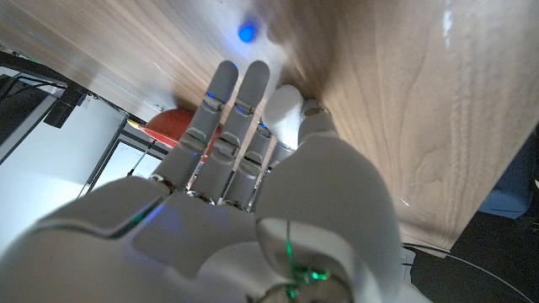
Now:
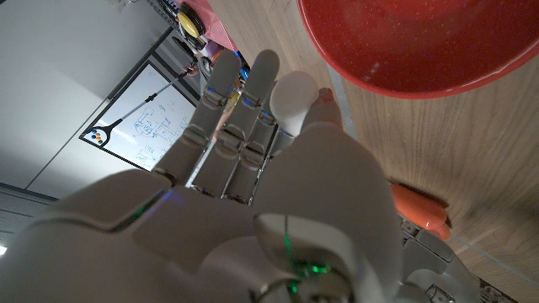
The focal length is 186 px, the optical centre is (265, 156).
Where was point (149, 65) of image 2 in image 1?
[120, 142]
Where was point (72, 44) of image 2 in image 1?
[47, 146]
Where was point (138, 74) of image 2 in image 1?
[112, 153]
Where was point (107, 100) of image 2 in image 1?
[87, 185]
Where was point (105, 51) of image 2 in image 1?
[79, 143]
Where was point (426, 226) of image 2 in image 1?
hidden
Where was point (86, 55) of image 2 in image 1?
[62, 152]
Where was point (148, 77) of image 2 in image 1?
[122, 152]
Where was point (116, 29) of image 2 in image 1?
[86, 121]
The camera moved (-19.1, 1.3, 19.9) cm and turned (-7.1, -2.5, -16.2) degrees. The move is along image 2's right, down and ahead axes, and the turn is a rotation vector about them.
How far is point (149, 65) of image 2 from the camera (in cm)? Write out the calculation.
Match in image 1: (120, 142)
Lens distortion: small, but non-square pixels can throw off triangulation
Depth: about 154.3 cm
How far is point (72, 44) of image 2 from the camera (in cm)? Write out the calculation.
Match in image 1: (47, 146)
Lens distortion: small, but non-square pixels can throw off triangulation
Depth: about 143.9 cm
